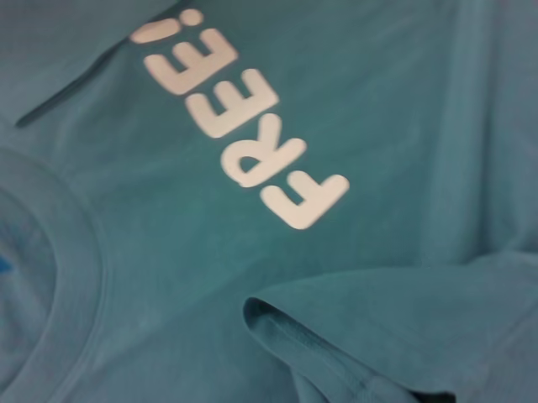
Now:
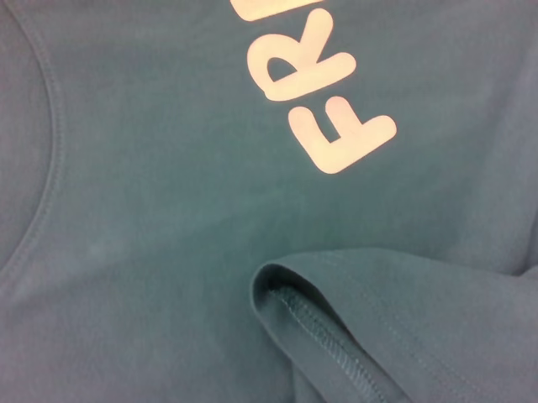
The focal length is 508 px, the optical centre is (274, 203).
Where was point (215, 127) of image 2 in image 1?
[209, 217]
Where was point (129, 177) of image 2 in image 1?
[155, 267]
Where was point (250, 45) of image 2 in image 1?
[222, 153]
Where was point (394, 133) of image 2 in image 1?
[347, 185]
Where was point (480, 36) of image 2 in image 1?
[401, 94]
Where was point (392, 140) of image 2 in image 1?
[347, 191]
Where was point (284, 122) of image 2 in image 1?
[259, 200]
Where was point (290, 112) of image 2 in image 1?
[262, 191]
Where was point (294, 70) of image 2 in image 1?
[259, 161]
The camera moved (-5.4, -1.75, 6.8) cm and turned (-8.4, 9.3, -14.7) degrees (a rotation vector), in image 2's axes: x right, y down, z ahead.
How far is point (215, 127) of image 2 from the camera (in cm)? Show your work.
Match in image 1: (209, 217)
Lens distortion: small
Corrected for the turn = (209, 217) rotated by (8.4, -9.3, 14.7) degrees = (131, 113)
Parallax in x = 131 - 215 = -84 px
Pixels from centre = 131 - 274 = -143 px
Depth = (focal length · move right - pixels from centre · move ahead) / parallax = (508 · (-5.4) - (-143) · 6.8) / (-84) = (-2743.2 - (-972.4)) / (-84) = -1770.8 / (-84) = 21.1 cm
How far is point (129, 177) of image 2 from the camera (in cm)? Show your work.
Match in image 1: (155, 267)
Lens distortion: small
Corrected for the turn = (155, 267) rotated by (8.4, -9.3, 14.7) degrees = (62, 149)
Parallax in x = 62 - 129 = -67 px
Pixels from centre = 62 - 274 = -212 px
Depth = (focal length · move right - pixels from centre · move ahead) / parallax = (508 · (-5.4) - (-212) · 6.8) / (-67) = (-2743.2 - (-1441.6)) / (-67) = -1301.6 / (-67) = 19.4 cm
